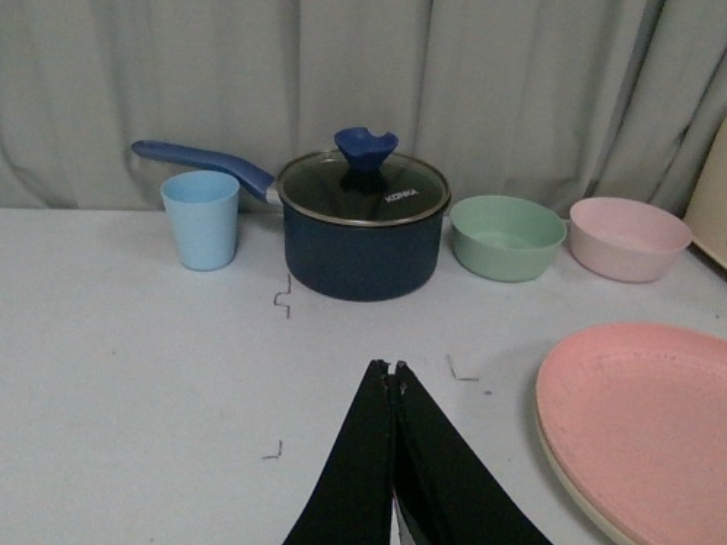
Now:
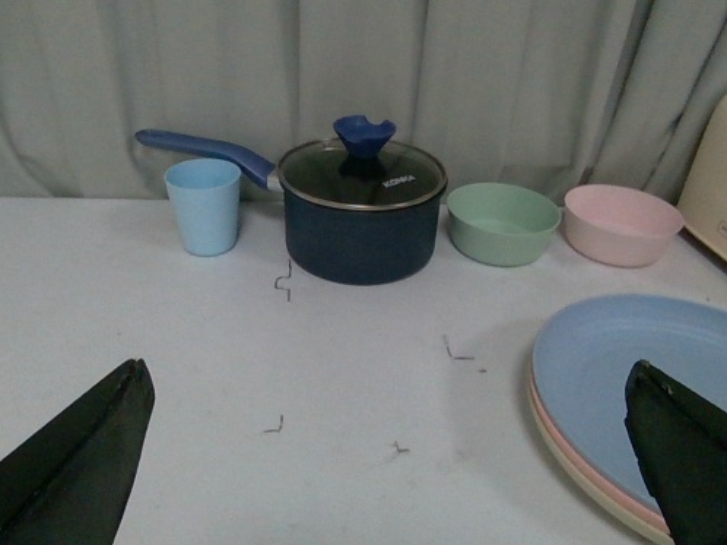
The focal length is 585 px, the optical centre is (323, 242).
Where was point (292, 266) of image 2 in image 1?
[292, 281]
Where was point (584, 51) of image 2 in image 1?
[590, 62]
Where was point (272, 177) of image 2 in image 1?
[271, 190]
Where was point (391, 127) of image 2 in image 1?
[394, 140]
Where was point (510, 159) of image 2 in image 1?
[514, 171]
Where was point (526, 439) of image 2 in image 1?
[534, 466]
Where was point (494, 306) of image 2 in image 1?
[498, 323]
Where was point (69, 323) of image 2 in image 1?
[62, 341]
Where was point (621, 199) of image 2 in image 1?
[626, 212]
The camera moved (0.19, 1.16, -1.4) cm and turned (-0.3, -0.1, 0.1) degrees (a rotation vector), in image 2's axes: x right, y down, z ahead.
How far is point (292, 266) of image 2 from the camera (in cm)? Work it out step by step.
In image 1: (292, 281)
Lens distortion: small
Without the rotation = (292, 281) rotated by (0.3, 0.1, -0.1) degrees = (293, 278)
Disparity in y = 278 − 266 = 12 px
Pixels from centre = 278 − 242 = 36 px
Depth = (focal length × move down − pixels from centre × move ahead) ÷ disparity = (585 × 1.16 − 36 × (-1.4)) ÷ 12 = (678.6 − (-50.4)) ÷ 12 = 729 ÷ 12 = 60.8 cm
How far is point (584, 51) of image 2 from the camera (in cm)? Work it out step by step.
In image 1: (590, 62)
Lens distortion: small
Without the rotation = (590, 62) rotated by (0.3, 0.1, -0.1) degrees = (591, 58)
Disparity in x = 591 − 584 = 7 px, too small to triangulate
Estimated depth ≈ 61.1 cm
